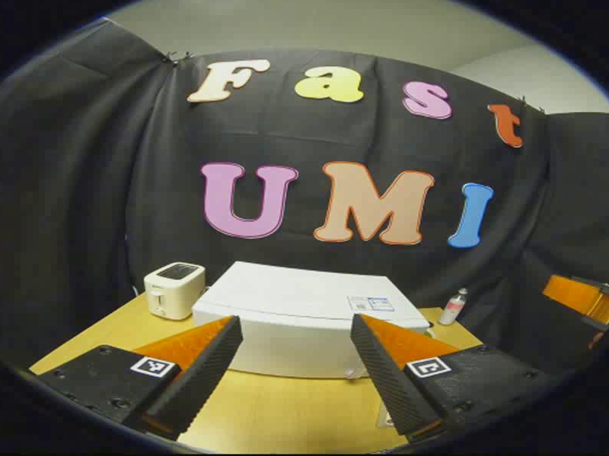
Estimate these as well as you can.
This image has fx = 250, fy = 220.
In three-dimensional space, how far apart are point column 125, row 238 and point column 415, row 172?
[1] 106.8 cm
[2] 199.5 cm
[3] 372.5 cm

[1] 106.8 cm

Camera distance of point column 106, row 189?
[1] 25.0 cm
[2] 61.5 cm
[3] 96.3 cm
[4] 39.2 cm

[2] 61.5 cm

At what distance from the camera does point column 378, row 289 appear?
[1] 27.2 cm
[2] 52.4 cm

[2] 52.4 cm

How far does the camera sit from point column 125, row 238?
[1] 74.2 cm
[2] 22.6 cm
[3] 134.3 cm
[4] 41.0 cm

[1] 74.2 cm

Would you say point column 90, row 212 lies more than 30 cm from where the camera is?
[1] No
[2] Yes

[2] Yes

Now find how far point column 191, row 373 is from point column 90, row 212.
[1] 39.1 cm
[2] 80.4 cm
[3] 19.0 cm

[2] 80.4 cm

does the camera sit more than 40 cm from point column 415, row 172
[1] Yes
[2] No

[1] Yes

